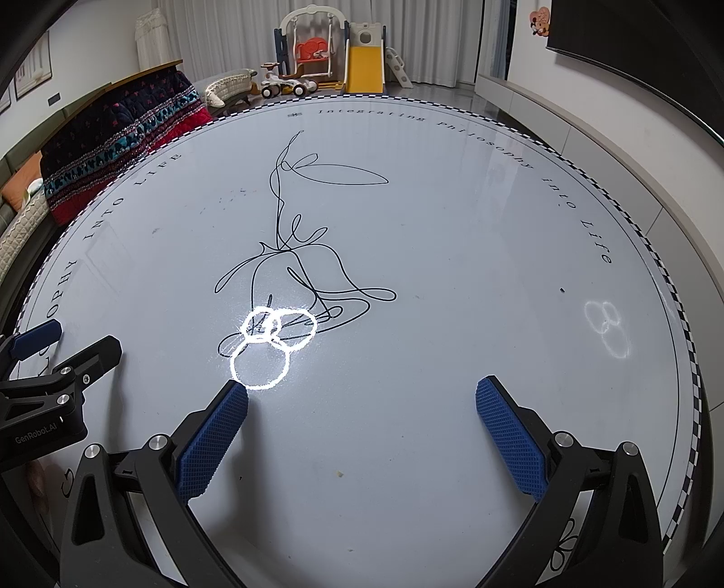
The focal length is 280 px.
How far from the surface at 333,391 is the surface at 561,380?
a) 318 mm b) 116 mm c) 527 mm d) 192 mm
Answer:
b
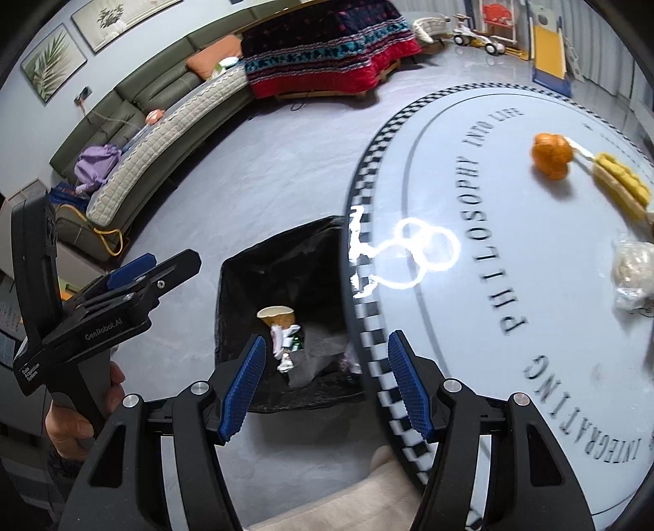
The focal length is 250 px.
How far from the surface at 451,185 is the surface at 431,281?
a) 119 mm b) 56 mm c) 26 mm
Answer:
a
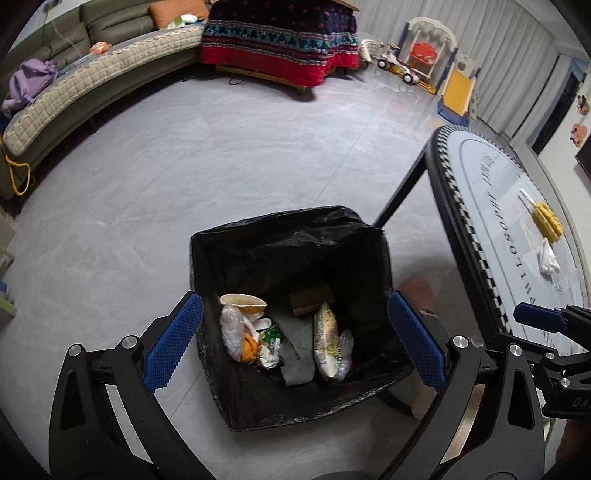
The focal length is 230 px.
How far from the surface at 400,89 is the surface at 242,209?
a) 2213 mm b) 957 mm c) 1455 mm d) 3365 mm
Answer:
a
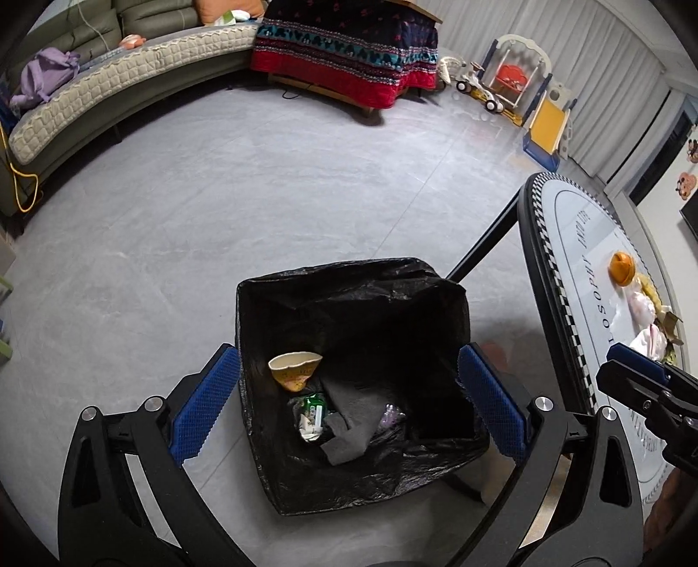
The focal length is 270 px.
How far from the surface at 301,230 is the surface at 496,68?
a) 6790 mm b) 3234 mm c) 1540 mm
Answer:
b
